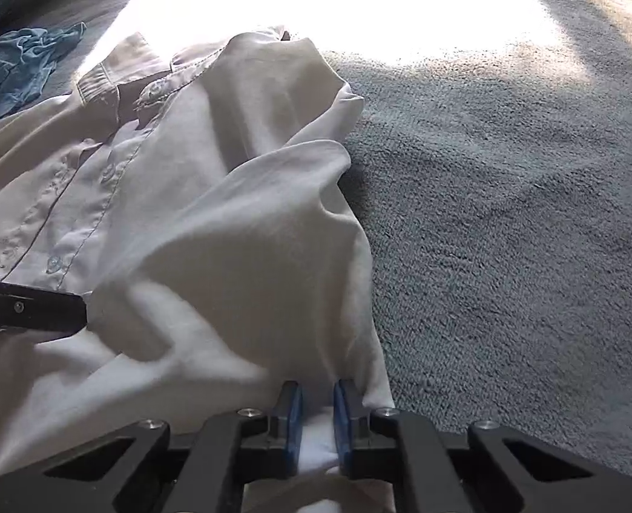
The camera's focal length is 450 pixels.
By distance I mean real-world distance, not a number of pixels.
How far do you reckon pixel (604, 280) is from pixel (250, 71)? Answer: 7.9 inches
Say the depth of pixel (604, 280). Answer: 6.8 inches
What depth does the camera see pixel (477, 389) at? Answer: 6.0 inches
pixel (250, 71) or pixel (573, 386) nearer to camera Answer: pixel (573, 386)
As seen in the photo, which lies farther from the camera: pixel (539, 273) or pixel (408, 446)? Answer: pixel (539, 273)
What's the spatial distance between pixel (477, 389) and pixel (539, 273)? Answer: 2.5 inches
